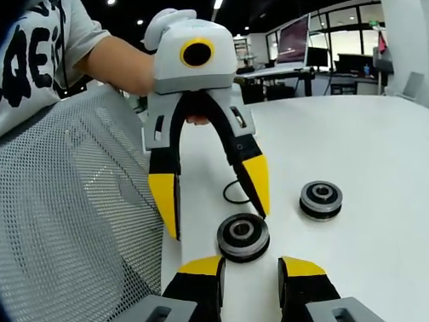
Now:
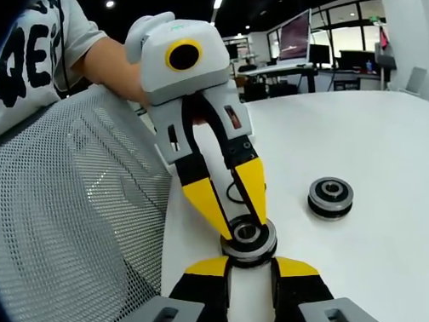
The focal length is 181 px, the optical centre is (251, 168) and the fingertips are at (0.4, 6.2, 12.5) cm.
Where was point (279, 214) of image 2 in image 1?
[274, 213]
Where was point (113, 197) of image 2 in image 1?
[111, 196]
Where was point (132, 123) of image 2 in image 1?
[131, 122]
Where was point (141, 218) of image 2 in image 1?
[138, 217]
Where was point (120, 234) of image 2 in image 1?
[118, 232]
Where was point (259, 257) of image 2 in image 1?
[253, 253]
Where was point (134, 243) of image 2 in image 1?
[131, 241]
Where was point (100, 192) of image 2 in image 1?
[98, 190]
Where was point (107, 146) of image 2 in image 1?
[102, 146]
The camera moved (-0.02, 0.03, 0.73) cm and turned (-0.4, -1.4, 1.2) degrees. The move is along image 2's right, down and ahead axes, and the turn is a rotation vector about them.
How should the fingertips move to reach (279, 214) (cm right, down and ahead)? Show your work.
Same point in image 1: (274, 213)
Lens distortion: small
Corrected for the turn = (274, 213) rotated by (0.4, 1.4, -1.2) degrees = (279, 211)
Parallax in y = 211 - 214 = -3 px, too small to triangulate
Estimated depth ≈ 16.0 cm
Right of the camera ≈ 2.6 cm
Down from the camera ≈ 4.2 cm
From the fingertips = (right, down, depth) - fingertips = (2.6, 4.2, 16.0) - (0.4, 6.2, 12.5) = (2.2, -2.0, 3.5) cm
Is that point where the fingertips would close? no
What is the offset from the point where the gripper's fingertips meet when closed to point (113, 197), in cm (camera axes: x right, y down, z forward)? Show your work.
Same point in image 1: (111, 196)
Lens distortion: too large to triangulate
Estimated depth ≈ 14.7 cm
Right of the camera ≈ -14.3 cm
Down from the camera ≈ 3.0 cm
From the fingertips = (right, down, depth) - fingertips = (-14.3, 3.0, 14.7) - (0.4, 6.2, 12.5) = (-14.7, -3.2, 2.2) cm
Is that point where the fingertips would close? no
